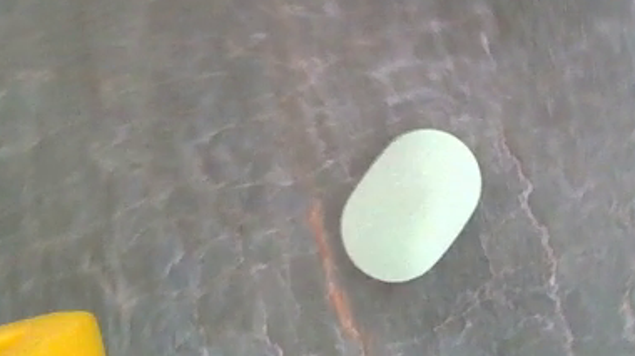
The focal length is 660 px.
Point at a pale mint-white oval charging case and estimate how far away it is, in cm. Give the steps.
Position in the image: (410, 204)
Edge pixels: (364, 271), (457, 138)
Size in pixels = sqrt((457 - 364)^2 + (271 - 138)^2) = 162 px
Physical size ≈ 5.8 cm
Depth = focal length * physical size / size in pixels = 660 * 5.8 / 162 = 23.6 cm
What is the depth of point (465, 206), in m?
0.238
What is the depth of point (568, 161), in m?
0.260
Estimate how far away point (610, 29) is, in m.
0.268
